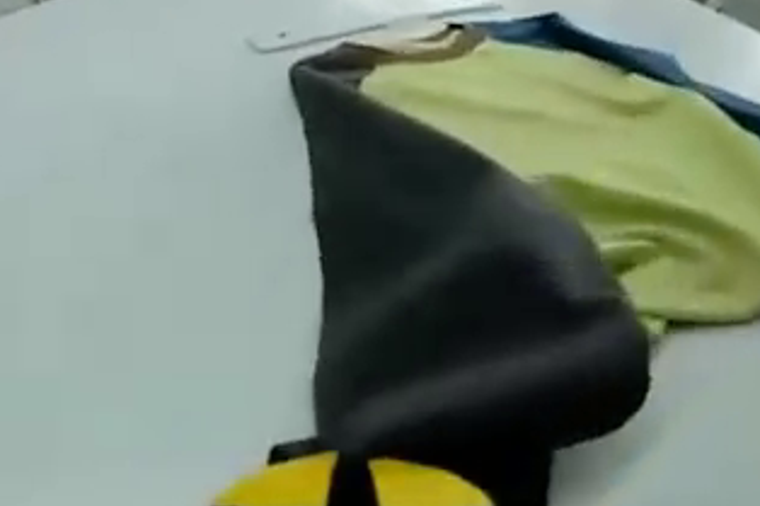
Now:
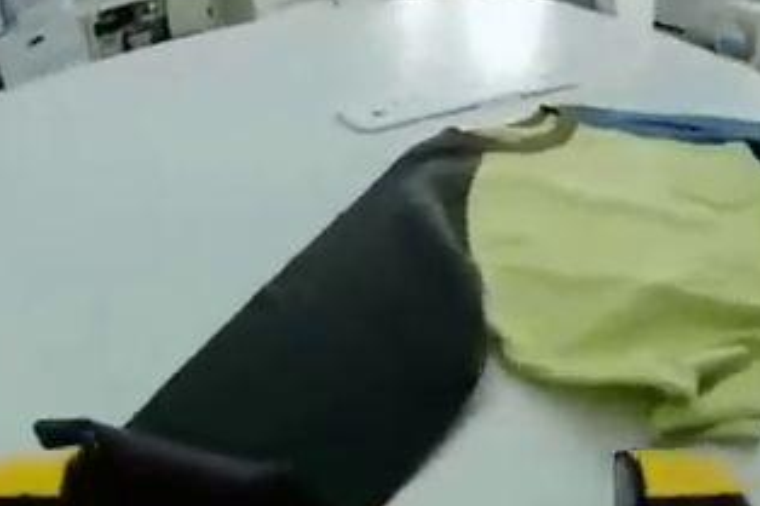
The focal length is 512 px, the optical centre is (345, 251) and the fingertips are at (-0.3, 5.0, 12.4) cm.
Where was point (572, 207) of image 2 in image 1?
[472, 114]
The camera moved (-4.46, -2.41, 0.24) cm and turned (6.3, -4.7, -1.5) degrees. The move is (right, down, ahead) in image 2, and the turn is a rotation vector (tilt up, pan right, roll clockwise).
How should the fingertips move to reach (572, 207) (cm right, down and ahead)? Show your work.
Same point in image 1: (472, 114)
Lens distortion: too large to triangulate
Depth ≈ 32.6 cm
Right of the camera ≈ 15.6 cm
Down from the camera ≈ -3.0 cm
Offset = (right, down, depth) - fingertips = (15.6, -3.0, 32.6) - (-0.3, 5.0, 12.4) = (15.9, -8.0, 20.2) cm
Would closing now pinch that exact spot? no
